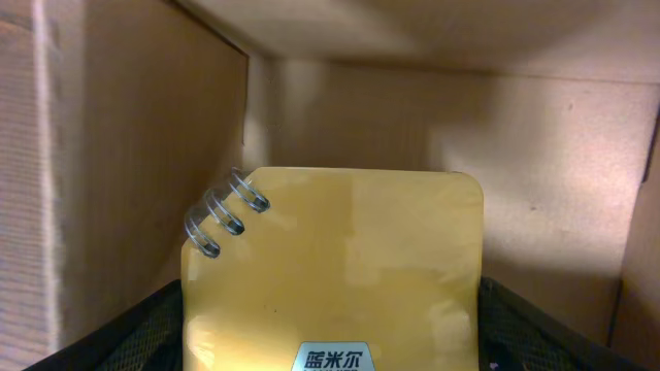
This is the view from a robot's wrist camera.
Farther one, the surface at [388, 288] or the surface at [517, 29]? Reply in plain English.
The surface at [517, 29] sits farther back.
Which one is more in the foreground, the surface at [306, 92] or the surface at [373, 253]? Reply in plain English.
It looks like the surface at [373, 253] is nearer.
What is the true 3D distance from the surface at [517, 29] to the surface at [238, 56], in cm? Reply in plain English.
I get 11.0 centimetres.
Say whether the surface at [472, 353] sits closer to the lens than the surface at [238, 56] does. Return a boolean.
true
